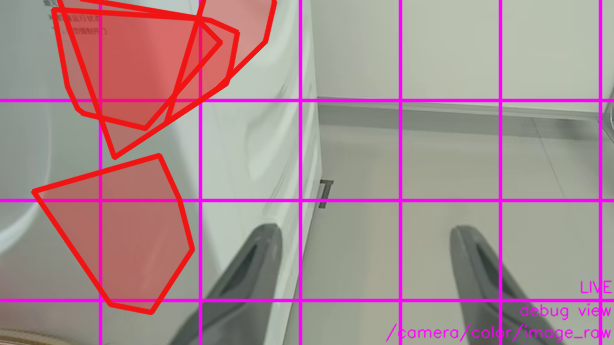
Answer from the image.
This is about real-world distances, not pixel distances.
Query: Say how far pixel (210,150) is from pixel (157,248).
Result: ~3 inches
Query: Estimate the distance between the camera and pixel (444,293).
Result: Its depth is about 23 inches.
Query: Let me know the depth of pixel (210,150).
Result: The depth is 12 inches.
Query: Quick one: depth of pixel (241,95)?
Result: That's 14 inches.
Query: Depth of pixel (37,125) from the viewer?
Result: Pixel (37,125) sits about 11 inches away.
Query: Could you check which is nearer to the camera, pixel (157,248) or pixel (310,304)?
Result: It's pixel (157,248).
